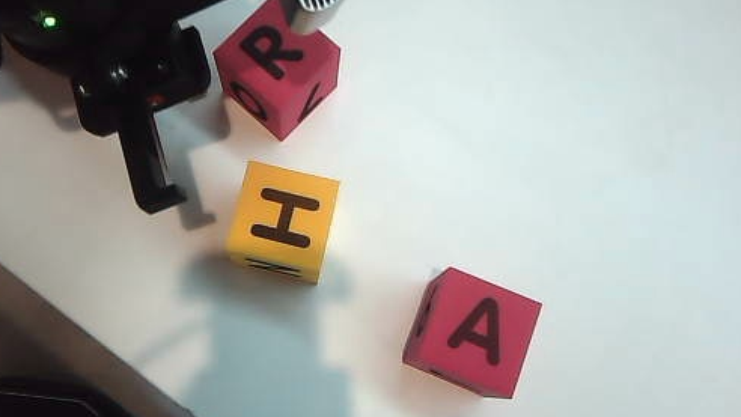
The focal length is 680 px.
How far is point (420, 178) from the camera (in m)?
0.416
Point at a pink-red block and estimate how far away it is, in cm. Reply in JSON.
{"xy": [279, 71], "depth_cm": 37.4}
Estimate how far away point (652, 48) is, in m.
0.442
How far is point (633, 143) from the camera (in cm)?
42.6
